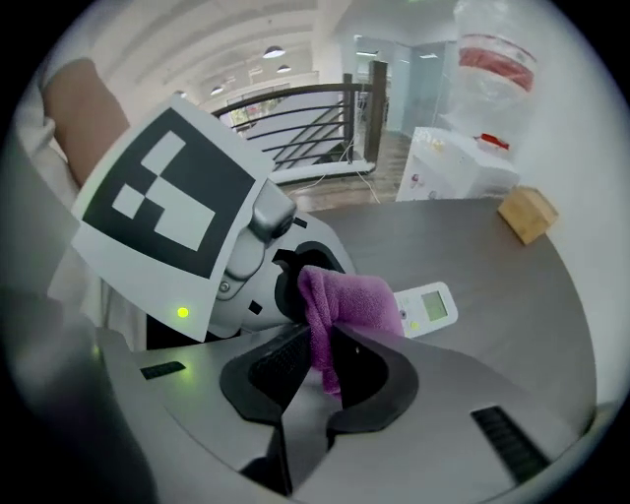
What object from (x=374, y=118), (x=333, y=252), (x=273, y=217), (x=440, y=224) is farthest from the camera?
(x=374, y=118)

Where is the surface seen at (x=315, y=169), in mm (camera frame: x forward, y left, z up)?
(1753, 65, 1004)

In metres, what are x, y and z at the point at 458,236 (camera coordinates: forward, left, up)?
(0.201, -0.237, 0.021)

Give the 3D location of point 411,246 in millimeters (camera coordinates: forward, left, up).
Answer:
(201, -136, 3)

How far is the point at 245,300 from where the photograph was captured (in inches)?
4.01

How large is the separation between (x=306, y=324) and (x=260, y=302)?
0.155 ft

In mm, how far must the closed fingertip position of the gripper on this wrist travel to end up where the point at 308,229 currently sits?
74

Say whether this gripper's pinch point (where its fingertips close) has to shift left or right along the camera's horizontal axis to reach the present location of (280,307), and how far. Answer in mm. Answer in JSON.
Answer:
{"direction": "left", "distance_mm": 27}

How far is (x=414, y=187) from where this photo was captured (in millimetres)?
474

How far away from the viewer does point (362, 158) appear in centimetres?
173.9

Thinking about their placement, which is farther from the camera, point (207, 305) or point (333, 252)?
point (333, 252)

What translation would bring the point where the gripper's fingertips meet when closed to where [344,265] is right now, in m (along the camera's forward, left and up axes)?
(0.037, -0.030, 0.037)

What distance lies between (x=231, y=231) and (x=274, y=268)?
5.2cm

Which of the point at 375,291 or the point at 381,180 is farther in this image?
the point at 381,180

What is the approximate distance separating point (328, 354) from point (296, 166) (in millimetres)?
2201

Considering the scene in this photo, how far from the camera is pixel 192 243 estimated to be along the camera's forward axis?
0.056m

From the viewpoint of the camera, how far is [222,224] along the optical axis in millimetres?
69

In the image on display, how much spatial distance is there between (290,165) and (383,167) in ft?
4.314

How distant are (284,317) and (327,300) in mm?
49

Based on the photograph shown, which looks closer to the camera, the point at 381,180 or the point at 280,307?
the point at 280,307

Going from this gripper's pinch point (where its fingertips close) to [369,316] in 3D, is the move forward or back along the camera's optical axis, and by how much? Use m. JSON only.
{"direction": "back", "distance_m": 0.019}

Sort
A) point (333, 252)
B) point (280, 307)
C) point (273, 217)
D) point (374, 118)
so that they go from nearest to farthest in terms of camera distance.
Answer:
1. point (273, 217)
2. point (280, 307)
3. point (333, 252)
4. point (374, 118)

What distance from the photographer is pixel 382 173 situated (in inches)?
70.35

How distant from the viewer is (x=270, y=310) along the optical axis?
0.112 metres

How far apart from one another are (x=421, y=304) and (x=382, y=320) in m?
0.102

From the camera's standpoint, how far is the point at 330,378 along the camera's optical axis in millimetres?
81

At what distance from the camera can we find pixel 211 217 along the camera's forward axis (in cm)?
6.4
